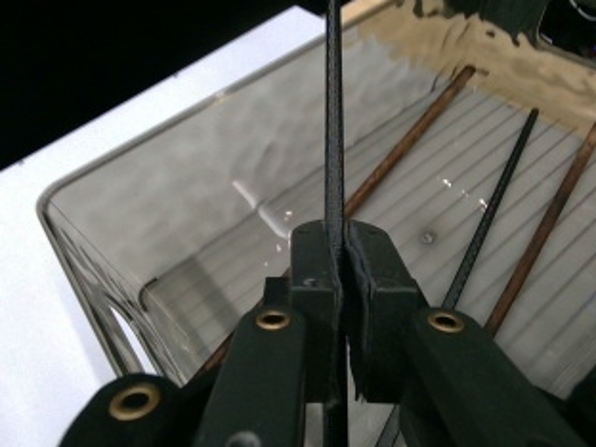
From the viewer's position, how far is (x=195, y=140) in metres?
0.18

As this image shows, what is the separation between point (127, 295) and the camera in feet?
0.62

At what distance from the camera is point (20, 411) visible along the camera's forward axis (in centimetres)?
17.9

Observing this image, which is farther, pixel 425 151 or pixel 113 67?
pixel 113 67

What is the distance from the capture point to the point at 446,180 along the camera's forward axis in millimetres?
222

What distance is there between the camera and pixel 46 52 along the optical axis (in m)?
0.33

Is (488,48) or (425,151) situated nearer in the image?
(425,151)

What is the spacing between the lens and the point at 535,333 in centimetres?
17.0

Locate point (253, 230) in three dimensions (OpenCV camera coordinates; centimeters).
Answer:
(-2.4, 0.4, 21.9)

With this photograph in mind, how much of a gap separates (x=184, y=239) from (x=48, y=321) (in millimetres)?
79

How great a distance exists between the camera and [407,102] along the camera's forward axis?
0.843 feet

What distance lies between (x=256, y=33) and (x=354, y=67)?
0.16 metres

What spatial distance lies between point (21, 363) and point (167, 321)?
2.80 inches

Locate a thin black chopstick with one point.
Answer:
[333, 138]

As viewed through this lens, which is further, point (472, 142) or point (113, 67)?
point (113, 67)

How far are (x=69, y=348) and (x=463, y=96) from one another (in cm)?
26.0

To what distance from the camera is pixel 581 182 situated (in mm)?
211

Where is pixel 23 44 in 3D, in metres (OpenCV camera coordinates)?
(-0.213, -0.139, 0.318)
